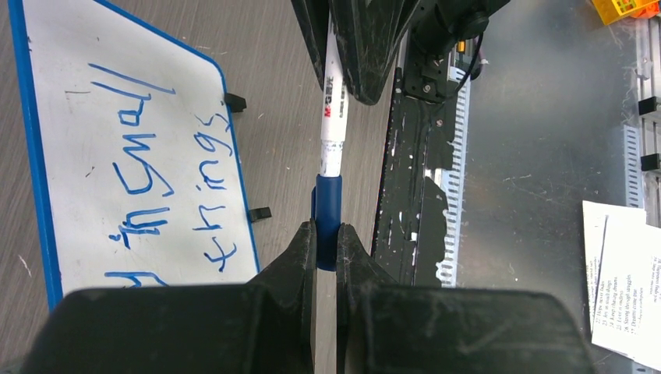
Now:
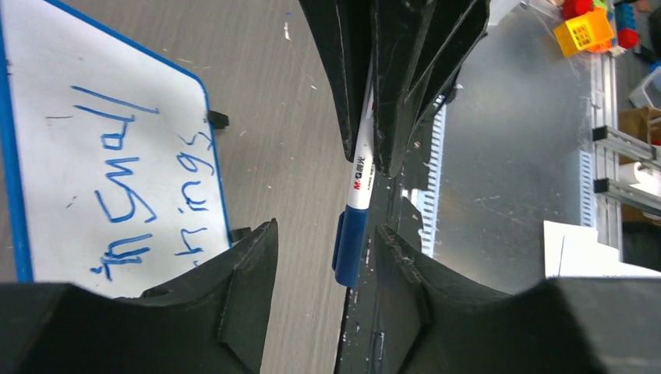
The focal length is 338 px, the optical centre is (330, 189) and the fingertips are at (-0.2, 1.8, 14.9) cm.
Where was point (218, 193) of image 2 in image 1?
[236, 174]
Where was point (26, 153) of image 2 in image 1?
[46, 122]
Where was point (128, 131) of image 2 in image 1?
[145, 108]
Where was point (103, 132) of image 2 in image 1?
[120, 108]
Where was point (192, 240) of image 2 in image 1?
[210, 217]
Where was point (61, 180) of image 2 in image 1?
[79, 150]
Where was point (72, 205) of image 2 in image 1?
[91, 174]
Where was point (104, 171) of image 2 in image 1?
[121, 144]
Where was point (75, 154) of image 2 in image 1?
[94, 127]
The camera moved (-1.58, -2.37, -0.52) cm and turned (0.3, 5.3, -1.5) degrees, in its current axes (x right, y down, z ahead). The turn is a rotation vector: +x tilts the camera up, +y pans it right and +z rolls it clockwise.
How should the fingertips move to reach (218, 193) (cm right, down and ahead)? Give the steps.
Match in image 1: (236, 174)
Lens distortion: small
With the camera's turn undone = (236, 174) rotated by (-0.3, -5.3, 1.5) degrees = (202, 172)
Disparity in y = 172 − 193 = -21 px
Pixels from centre = 172 − 189 = -17 px
Depth = (focal length × move down − pixels from centre × move ahead) / disparity = (338 × (-2.37) − (-17) × (-0.52)) / (-21) = (-801.06 − 8.84) / (-21) = -809.9 / (-21) = 38.6 cm
Right of the camera = (x − centre x) × depth / focal length = (218 − 330) × 38.6 / 338 = -12.8 cm
Down from the camera = (y − centre y) × depth / focal length = (193 − 189) × 38.6 / 338 = 0.5 cm
From the fingertips = (right, down, depth) − fingertips = (-12.8, 0.5, 38.6) − (-0.2, 1.8, 14.9) = (-12.6, -1.3, 23.7) cm
Would closing now pinch that exact spot? no
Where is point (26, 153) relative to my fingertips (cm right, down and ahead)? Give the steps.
Match in image 1: (46, 122)
Lens distortion: small
With the camera's turn undone = (46, 122) rotated by (-0.3, -5.3, 1.5) degrees = (-10, 109)
Disparity in y = 109 − 153 = -44 px
Pixels from centre = 109 − 189 = -80 px
Depth = (focal length × move down − pixels from centre × move ahead) / disparity = (338 × (-2.37) − (-80) × (-0.52)) / (-44) = (-801.06 − 41.6) / (-44) = -842.66 / (-44) = 19.2 cm
Right of the camera ≈ -17.5 cm
Down from the camera ≈ -2.1 cm
From the fingertips = (right, down, depth) − fingertips = (-17.5, -2.1, 19.2) − (-0.2, 1.8, 14.9) = (-17.3, -3.9, 4.3) cm
Would closing now pinch that exact spot? no
